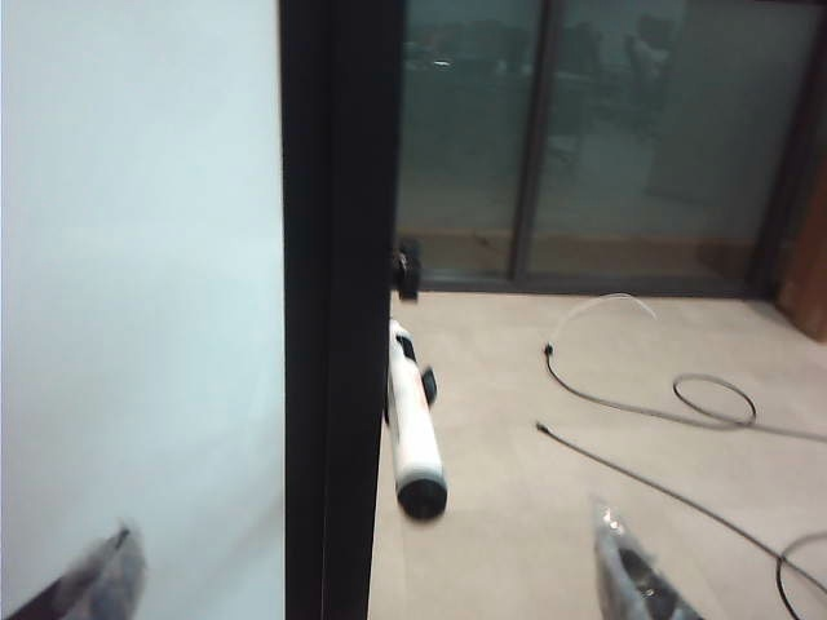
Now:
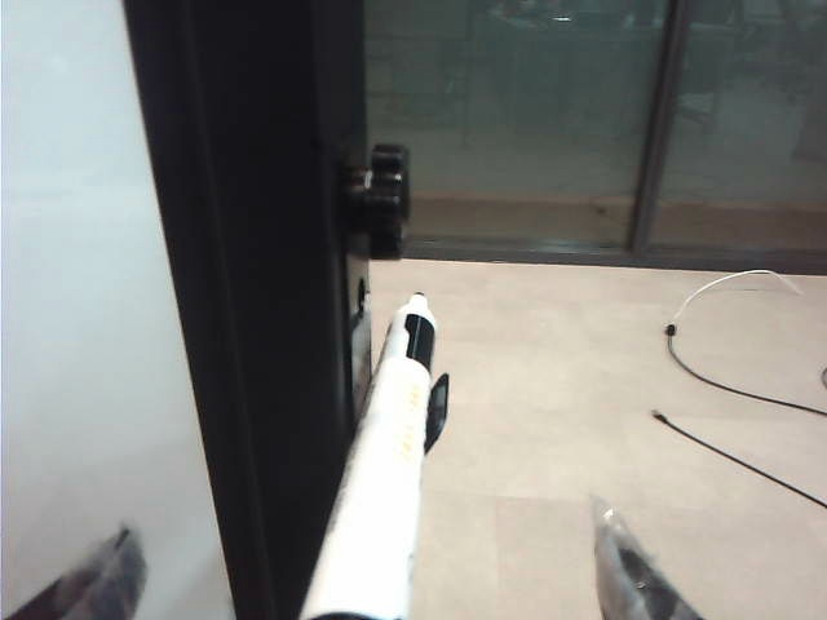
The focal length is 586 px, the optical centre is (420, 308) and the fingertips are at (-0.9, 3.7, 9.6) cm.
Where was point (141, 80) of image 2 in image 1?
[286, 188]
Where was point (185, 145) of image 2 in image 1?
[315, 236]
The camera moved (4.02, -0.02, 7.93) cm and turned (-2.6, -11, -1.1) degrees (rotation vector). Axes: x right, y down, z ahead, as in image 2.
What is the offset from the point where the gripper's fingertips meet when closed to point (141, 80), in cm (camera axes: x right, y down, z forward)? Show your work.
In image 1: (286, 188)
Lens distortion: small
With the camera's turn undone = (286, 188) rotated by (2.6, 11, 1.1) degrees = (403, 162)
Parallax in x = 403 − 141 = 262 px
Pixels from centre = 403 − 420 = -17 px
Depth = (focal length × move right − pixels from centre × move ahead) / parallax = (586 × 4.02 − (-17) × 7.93) / 262 = (2355.72 − (-134.81)) / 262 = 2490.53 / 262 = 9.5 cm
Right of the camera = (x − centre x) × depth / focal length = (141 − 420) × 9.5 / 586 = -4.5 cm
Down from the camera = (y − centre y) × depth / focal length = (80 − 308) × 9.5 / 586 = -3.7 cm
Offset = (right, down, depth) − fingertips = (-4.5, -3.7, 9.5) − (-0.9, 3.7, 9.6) = (-3.6, -7.4, -0.1) cm
If I closed now, would that point be between the fingertips? no
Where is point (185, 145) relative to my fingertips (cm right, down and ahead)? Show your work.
In image 1: (315, 236)
Lens distortion: small
With the camera's turn undone = (315, 236) rotated by (2.6, 11, 1.1) degrees = (430, 209)
Parallax in x = 430 − 185 = 245 px
Pixels from centre = 430 − 420 = 10 px
Depth = (focal length × move right − pixels from centre × move ahead) / parallax = (586 × 4.02 − 10 × 7.93) / 245 = (2355.72 − 79.3) / 245 = 2276.42 / 245 = 9.3 cm
Right of the camera = (x − centre x) × depth / focal length = (185 − 420) × 9.3 / 586 = -3.7 cm
Down from the camera = (y − centre y) × depth / focal length = (145 − 308) × 9.3 / 586 = -2.6 cm
Offset = (right, down, depth) − fingertips = (-3.7, -2.6, 9.3) − (-0.9, 3.7, 9.6) = (-2.8, -6.3, -0.3) cm
If I closed now, would that point be between the fingertips? no
